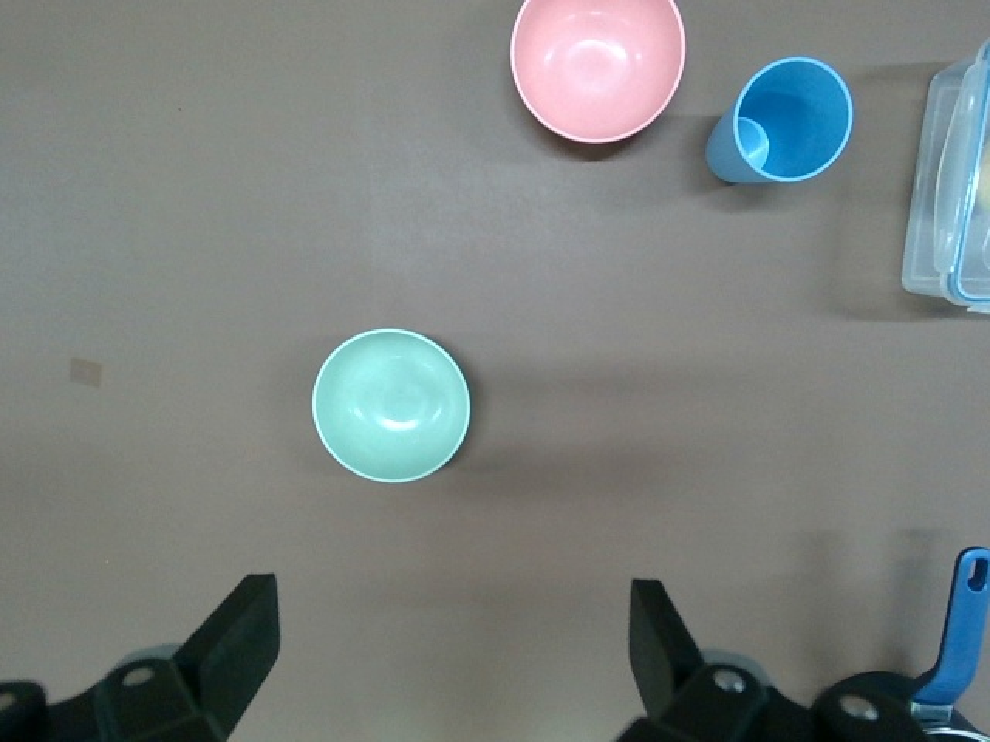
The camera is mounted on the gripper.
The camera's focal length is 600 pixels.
The horizontal offset in the image from the tool tip to the green bowl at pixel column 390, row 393 is 8.6 cm to the left.
The gripper's remaining advance to be level with the green bowl is 39.5 cm.
